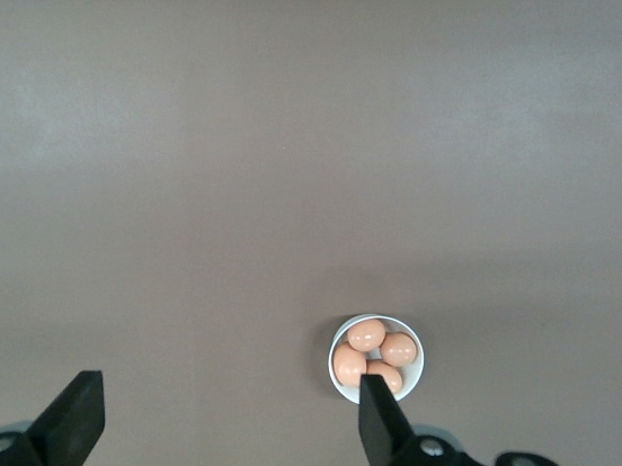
grip width for the brown egg seen at [398, 349]: 0.043 meters.
the white bowl seen at [410, 372] distance from viewpoint: 0.541 meters.
